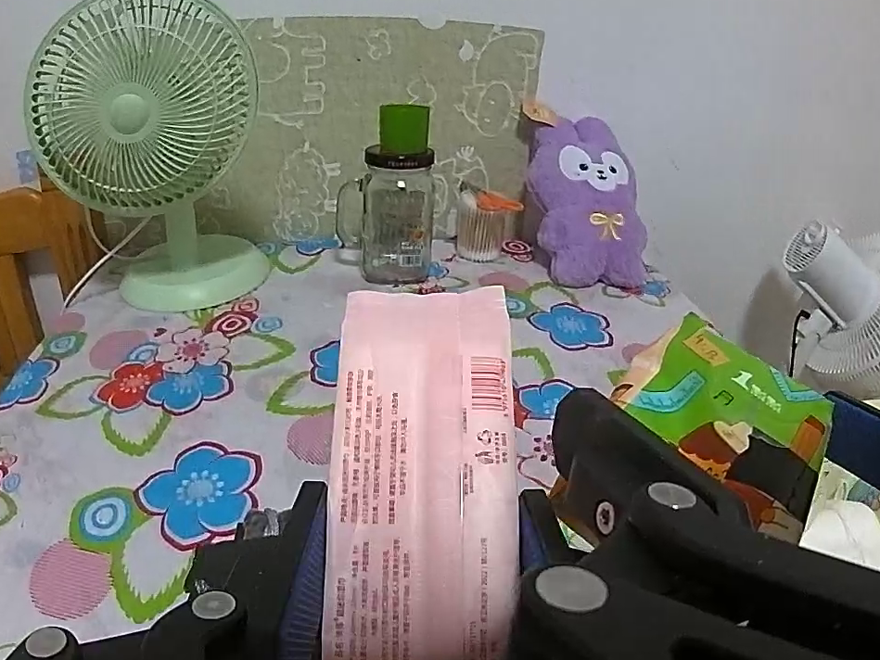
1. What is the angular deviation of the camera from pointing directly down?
60°
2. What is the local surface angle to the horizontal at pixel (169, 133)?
80°
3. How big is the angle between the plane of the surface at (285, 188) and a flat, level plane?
89°
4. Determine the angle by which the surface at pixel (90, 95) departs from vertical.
5°
